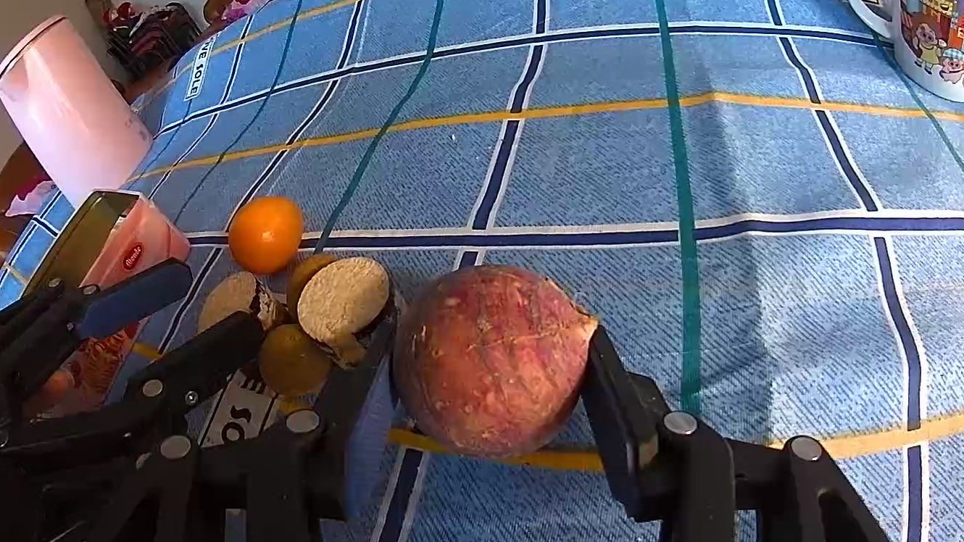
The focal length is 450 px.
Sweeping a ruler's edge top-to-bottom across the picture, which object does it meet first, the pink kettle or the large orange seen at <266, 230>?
The pink kettle.

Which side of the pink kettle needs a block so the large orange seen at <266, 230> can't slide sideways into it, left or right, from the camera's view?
Right.

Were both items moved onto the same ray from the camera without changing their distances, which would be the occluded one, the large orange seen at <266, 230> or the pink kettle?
The pink kettle.

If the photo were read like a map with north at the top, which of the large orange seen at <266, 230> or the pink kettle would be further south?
The large orange.

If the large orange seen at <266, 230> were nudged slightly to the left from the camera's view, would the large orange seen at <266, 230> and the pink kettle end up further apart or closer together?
Closer together.

